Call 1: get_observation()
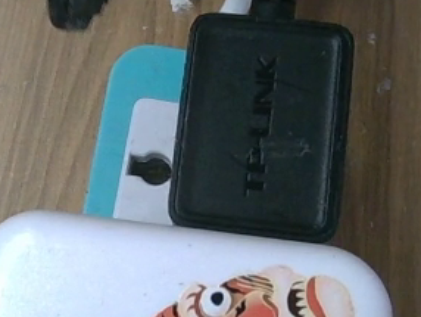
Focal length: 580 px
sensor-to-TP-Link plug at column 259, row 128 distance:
9.1 cm
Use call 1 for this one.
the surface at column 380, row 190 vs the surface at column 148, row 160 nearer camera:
The surface at column 148, row 160
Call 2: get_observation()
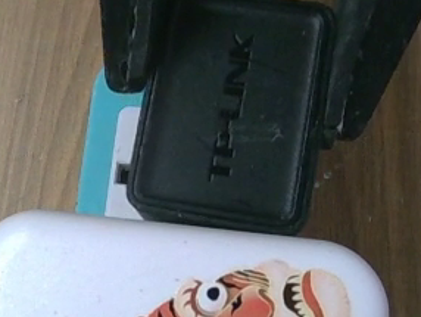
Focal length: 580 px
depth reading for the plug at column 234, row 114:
8.3 cm
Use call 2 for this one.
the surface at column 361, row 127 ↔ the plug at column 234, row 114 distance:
1.8 cm
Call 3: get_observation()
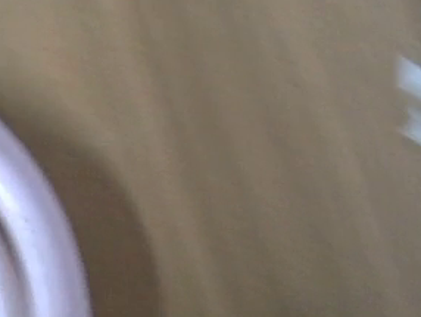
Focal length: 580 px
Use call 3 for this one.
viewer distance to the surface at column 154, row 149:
10.5 cm
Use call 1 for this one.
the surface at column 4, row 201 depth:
16.2 cm
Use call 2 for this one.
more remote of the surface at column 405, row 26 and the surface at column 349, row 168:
The surface at column 349, row 168
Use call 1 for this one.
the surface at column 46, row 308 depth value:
7.1 cm
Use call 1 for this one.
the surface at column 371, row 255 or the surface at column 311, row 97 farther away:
The surface at column 371, row 255
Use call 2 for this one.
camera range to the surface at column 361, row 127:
8.6 cm
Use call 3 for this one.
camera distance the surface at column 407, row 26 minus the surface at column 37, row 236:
2.2 cm
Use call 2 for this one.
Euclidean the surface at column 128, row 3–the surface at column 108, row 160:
6.2 cm
